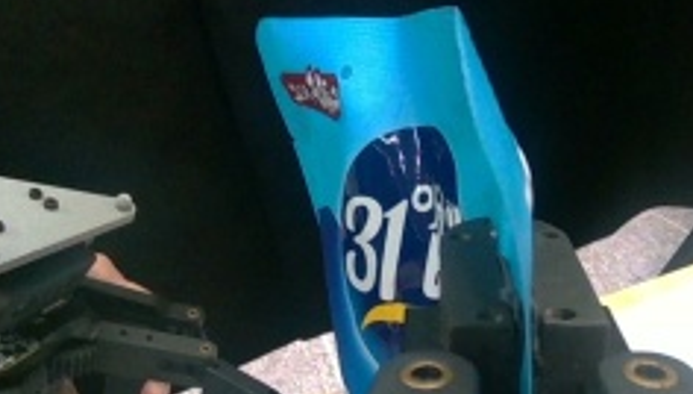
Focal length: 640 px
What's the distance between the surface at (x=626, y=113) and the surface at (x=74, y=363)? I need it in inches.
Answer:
49.5
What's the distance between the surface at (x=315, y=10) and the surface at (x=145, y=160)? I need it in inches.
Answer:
14.2
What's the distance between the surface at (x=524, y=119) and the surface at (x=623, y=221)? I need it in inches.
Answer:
15.5
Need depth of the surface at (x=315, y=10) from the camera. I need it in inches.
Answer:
41.4
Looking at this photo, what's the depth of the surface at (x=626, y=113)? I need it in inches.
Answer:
50.2
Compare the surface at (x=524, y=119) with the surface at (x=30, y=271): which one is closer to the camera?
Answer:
surface at (x=30, y=271)
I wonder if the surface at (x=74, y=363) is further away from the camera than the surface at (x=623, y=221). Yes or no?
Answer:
No
